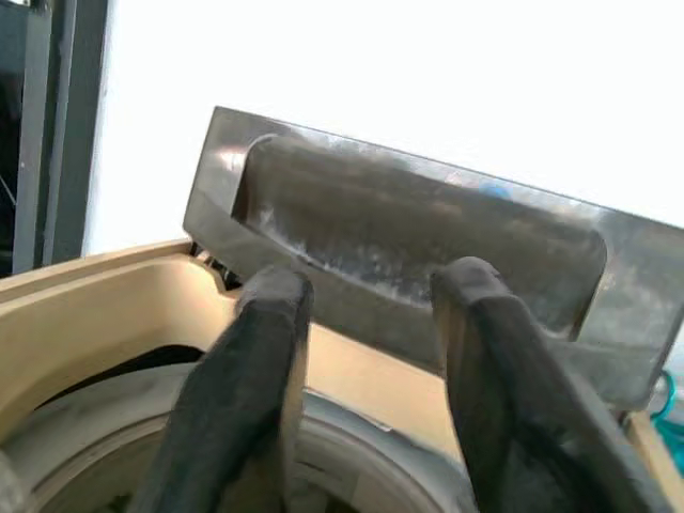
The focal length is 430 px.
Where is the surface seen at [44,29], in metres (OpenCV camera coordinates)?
(-0.467, -0.347, 0.681)

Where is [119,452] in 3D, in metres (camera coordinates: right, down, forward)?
(-0.185, 0.168, 0.359)

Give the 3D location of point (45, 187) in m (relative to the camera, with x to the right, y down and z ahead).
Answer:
(-0.524, -0.111, 0.765)

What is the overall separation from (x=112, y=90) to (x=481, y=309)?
2.778 feet

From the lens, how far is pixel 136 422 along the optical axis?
0.376 meters

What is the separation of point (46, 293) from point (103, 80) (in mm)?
569

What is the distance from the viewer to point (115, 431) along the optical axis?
1.200 ft

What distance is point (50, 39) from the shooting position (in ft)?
2.243

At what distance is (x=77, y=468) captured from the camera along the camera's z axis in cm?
33.0

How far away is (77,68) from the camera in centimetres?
71.7

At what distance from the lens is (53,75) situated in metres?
0.707

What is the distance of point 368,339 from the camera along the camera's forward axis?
343 mm

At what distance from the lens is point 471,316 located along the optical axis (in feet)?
0.253

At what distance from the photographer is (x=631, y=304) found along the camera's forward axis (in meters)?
0.282
